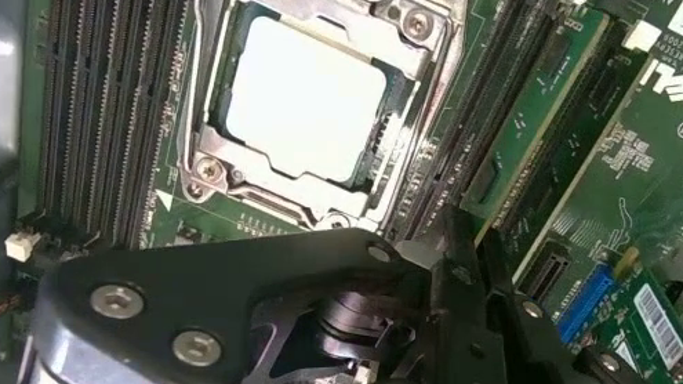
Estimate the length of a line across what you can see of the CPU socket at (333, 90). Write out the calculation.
Real size ≈ 7.4 cm
Edges: (201, 69), (436, 107)
Size in the image = √((436 - 201)² + (107 - 69)²) = 238 px
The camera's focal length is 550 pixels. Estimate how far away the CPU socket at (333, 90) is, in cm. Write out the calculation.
Distance from the camera = focal length · real size / size in the image = 550 · 7.4 / 238 = 17.1 cm
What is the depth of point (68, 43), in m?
0.169
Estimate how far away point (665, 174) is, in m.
0.175
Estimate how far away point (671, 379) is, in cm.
13.4
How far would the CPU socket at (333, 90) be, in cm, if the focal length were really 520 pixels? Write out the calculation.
Distance from the camera = focal length · real size / size in the image = 520 · 7.4 / 238 = 16.2 cm
